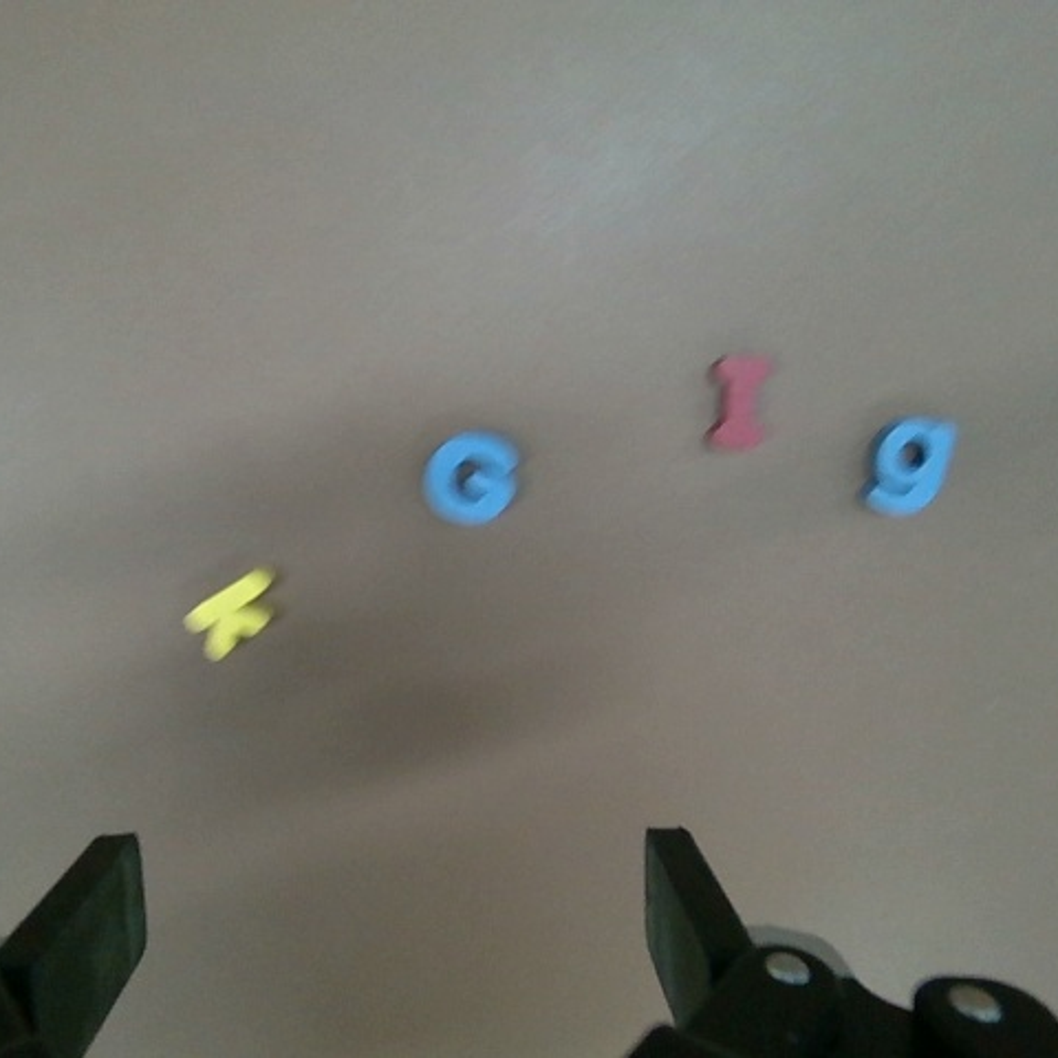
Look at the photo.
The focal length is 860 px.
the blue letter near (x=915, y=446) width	1.0 inches
